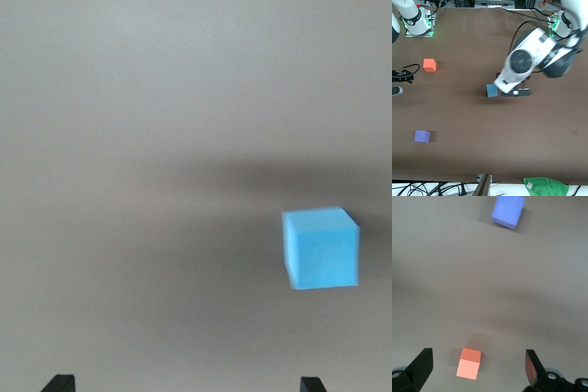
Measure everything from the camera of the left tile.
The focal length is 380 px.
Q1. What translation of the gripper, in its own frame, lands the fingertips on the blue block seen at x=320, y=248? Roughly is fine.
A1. 4 inches right, 2 inches up, 7 inches forward

